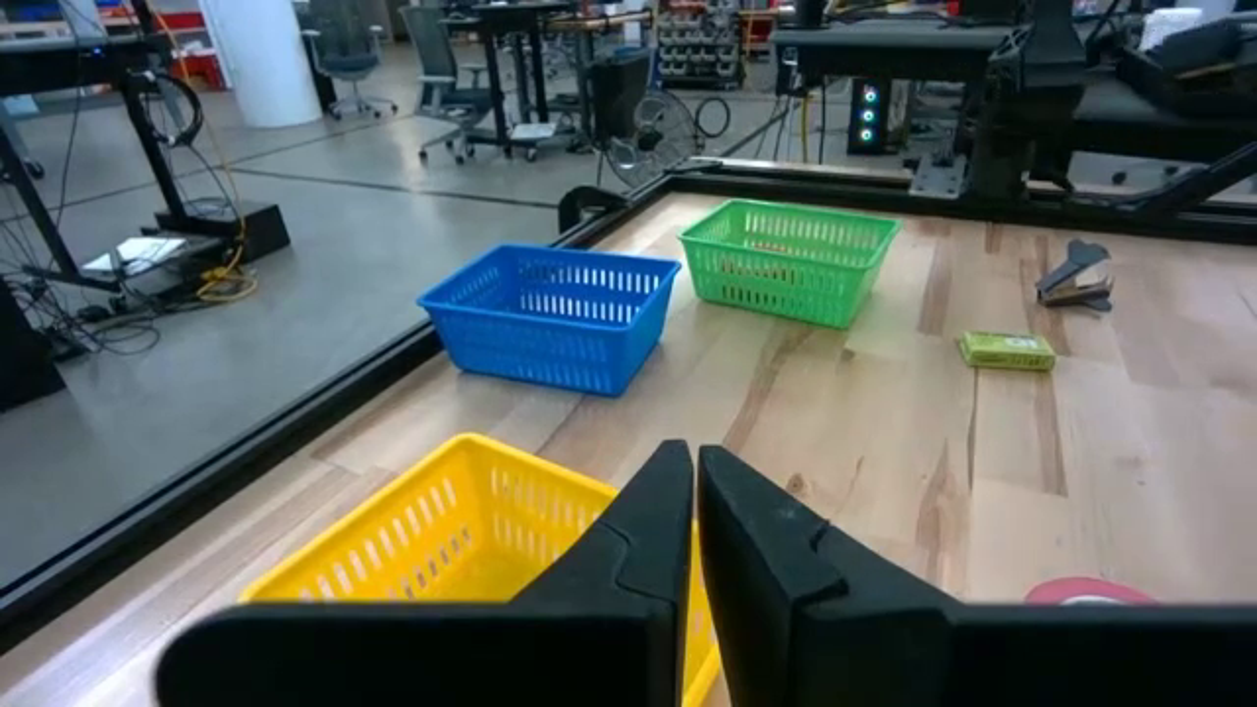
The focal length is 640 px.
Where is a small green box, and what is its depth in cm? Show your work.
Pixel: (1018, 352)
Endpoints: (960, 348), (1053, 353)
Apparent span = sqrt((1053 - 960)^2 + (353 - 348)^2) = 93 px
Actual span ≈ 6.4 cm
Depth = focal length * actual span / apparent span = 640 * 6.4 / 93 = 44.0 cm
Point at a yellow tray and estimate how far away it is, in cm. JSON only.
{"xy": [460, 531], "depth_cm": 31.4}
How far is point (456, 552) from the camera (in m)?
0.313
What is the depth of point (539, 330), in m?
0.436
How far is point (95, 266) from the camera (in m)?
2.420
